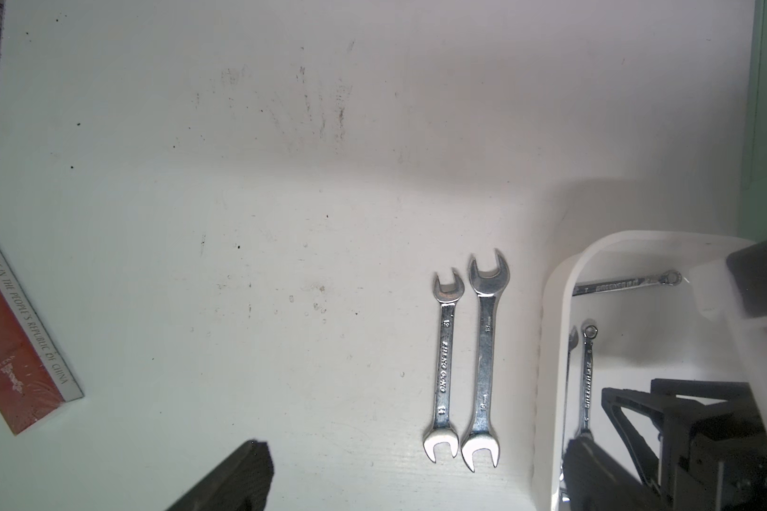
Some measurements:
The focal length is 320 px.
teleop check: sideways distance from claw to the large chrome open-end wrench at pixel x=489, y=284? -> 5.9 cm right
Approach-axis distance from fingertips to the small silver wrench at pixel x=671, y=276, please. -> 18.3 cm
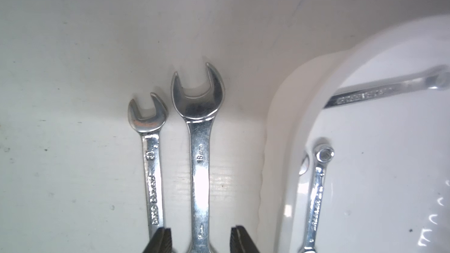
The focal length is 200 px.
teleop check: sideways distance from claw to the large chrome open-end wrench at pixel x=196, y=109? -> 0.5 cm left
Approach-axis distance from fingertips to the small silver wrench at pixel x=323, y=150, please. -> 5.9 cm
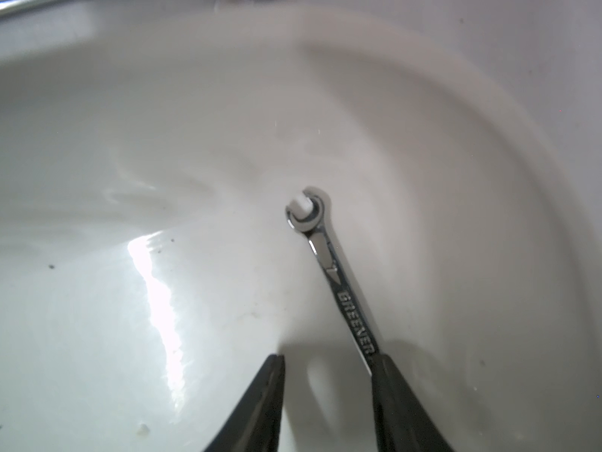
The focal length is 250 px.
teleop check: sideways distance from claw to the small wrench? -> 0.4 cm left
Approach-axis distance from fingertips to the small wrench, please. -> 2.3 cm
